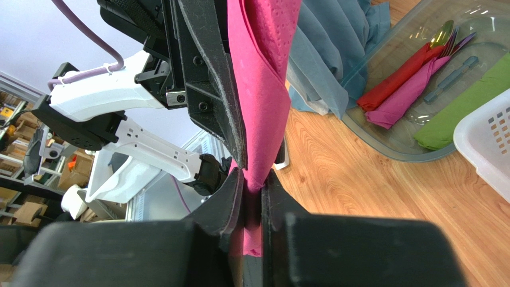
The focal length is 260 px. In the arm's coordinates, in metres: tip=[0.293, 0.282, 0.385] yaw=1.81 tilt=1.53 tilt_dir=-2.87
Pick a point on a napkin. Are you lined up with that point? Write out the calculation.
Napkin: at (372, 99)
Where the gripper would land if lowered straight down: (400, 269)
Error right in the picture ~ 0.053 m (measured in the arm's xy plane; from this camera angle, the point appears left of the landing spot)
Error up in the picture ~ 0.292 m
Picture right, in the arm's axes = (cos(yaw), sin(yaw)) = (cos(1.81), sin(1.81)) = (-0.237, 0.972)
Picture up, in the arm's axes = (-sin(yaw), cos(yaw)) = (-0.972, -0.237)
Move = error right * picture right + error up * picture up = 0.053 * (-0.237, 0.972) + 0.292 * (-0.972, -0.237) = (-0.296, -0.018) m
Goal = tip + move = (0.293, 0.282) + (-0.296, -0.018) = (-0.003, 0.264) m
Length of the move = sqrt((-0.296)**2 + (-0.018)**2) = 0.297 m
Lined up (within 0.02 m)? 0.297 >= 0.02, so no
